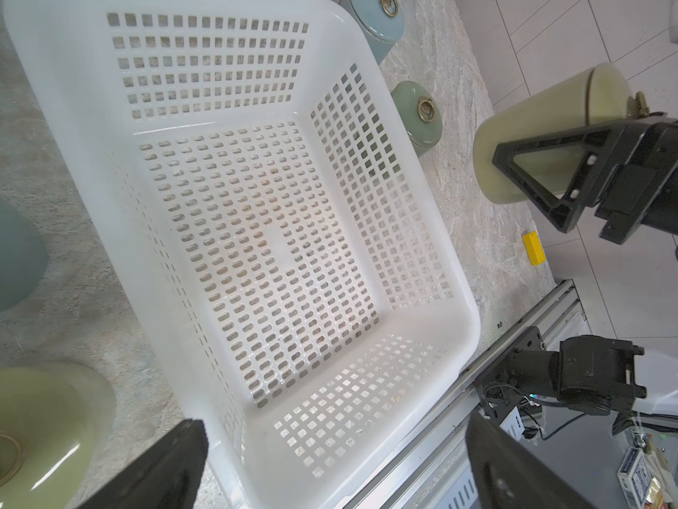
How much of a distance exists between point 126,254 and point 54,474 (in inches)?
4.12

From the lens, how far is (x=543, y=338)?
0.520m

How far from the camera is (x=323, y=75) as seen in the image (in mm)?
304

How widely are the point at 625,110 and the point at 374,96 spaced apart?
0.630 feet

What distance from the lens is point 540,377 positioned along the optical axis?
16.08 inches

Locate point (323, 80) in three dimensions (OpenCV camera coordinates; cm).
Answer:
(-1.6, -17.2, 30.7)

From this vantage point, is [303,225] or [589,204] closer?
[589,204]

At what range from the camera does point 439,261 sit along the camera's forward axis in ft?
0.979

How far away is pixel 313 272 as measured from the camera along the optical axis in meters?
0.319

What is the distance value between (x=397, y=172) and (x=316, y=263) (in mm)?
126

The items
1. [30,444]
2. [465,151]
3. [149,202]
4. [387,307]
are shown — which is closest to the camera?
[30,444]

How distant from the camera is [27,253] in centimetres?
20.9

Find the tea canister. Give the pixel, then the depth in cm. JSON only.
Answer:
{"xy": [536, 116], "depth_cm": 22.5}

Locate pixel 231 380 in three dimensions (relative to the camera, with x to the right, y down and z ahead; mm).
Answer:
(-97, 107, 256)

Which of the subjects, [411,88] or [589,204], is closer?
[589,204]

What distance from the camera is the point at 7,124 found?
21.9cm

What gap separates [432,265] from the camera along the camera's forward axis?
0.999 feet

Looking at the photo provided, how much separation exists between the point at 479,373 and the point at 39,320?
0.501m
